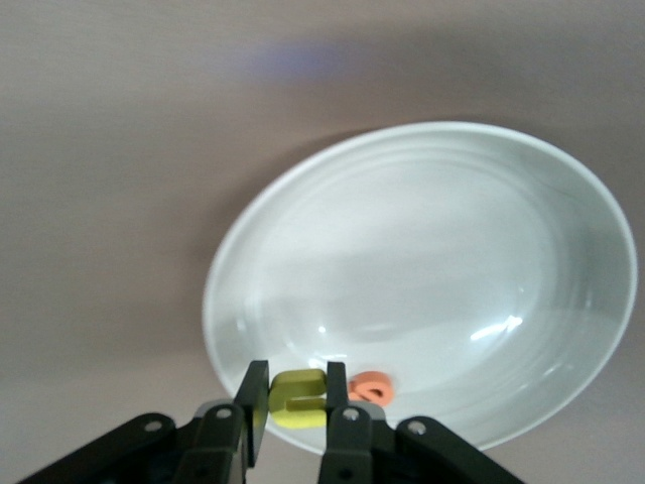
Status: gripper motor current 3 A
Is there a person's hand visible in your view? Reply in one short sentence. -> No, there is no person's hand in view.
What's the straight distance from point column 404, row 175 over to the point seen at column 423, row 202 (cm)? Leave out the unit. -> 1.7
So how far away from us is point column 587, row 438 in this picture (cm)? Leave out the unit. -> 26.2
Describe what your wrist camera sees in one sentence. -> A black two-fingered gripper has a small yellow piece between its fingers, with a small orange piece just beyond it and a shiny white oval dish on a plain pale surface.
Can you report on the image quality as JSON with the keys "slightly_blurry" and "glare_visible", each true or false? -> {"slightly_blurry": true, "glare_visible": true}
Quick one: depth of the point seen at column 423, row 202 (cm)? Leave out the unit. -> 17.2
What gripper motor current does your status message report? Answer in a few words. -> 3 A
